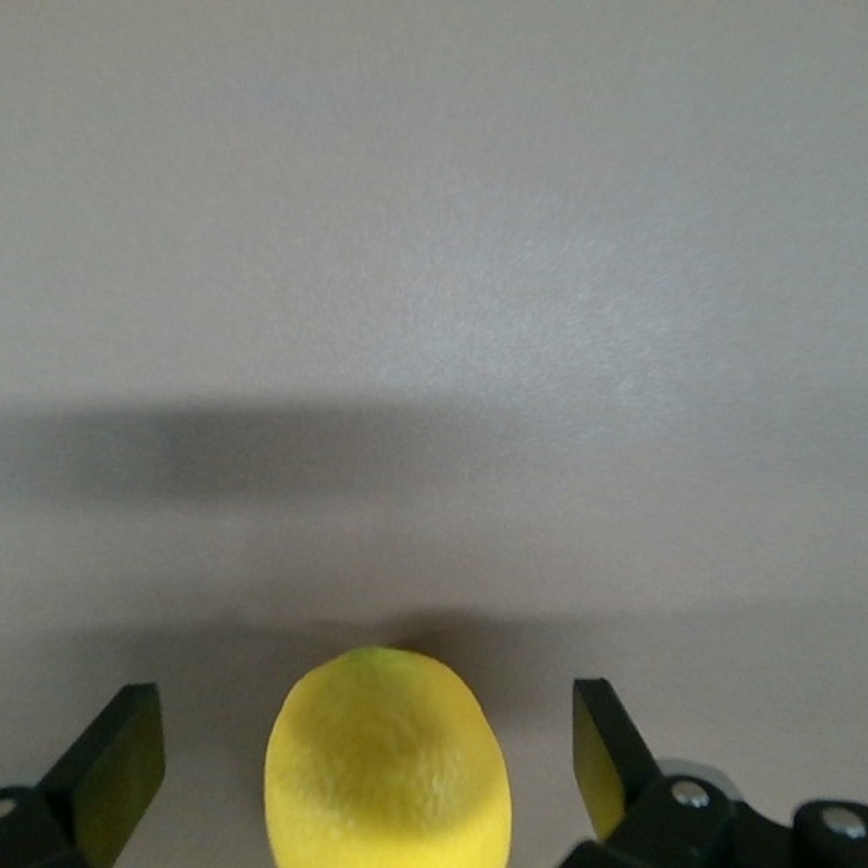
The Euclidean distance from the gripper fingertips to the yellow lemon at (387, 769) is 1.8 cm.
